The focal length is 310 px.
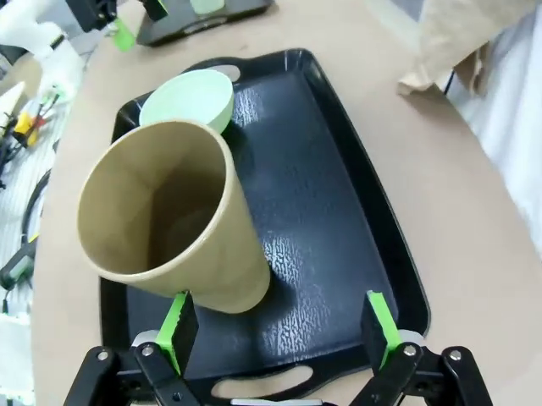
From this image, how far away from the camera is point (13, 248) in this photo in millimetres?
542

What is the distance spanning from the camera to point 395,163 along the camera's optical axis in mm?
307

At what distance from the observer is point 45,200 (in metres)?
0.383

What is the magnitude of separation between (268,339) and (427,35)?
342 mm

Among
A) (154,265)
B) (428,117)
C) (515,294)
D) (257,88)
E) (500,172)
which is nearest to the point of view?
(154,265)

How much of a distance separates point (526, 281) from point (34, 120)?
1.116 m

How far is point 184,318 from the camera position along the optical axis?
4.58 inches

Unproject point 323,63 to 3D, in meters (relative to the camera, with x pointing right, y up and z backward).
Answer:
(0.073, 0.210, -0.399)

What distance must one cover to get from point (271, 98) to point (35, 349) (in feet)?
1.474

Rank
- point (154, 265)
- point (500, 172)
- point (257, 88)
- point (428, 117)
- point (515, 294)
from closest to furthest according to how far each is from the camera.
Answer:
point (154, 265) → point (515, 294) → point (500, 172) → point (428, 117) → point (257, 88)

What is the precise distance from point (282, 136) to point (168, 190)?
0.609ft

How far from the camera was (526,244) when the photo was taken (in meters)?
0.237

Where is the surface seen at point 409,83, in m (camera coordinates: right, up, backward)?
(0.169, 0.157, -0.330)

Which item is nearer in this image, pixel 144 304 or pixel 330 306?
pixel 330 306

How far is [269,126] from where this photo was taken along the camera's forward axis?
1.161 feet

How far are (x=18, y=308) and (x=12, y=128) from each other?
55.3 centimetres

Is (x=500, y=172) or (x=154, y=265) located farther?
(x=500, y=172)

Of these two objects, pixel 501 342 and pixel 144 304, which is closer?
pixel 501 342

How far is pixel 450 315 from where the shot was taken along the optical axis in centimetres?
22.8

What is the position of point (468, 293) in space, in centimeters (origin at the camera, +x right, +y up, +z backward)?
(18.0, -7.6, -23.4)

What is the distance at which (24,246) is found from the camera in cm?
47.7

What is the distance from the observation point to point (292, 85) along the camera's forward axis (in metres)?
0.384

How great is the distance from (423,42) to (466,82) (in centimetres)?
7.7
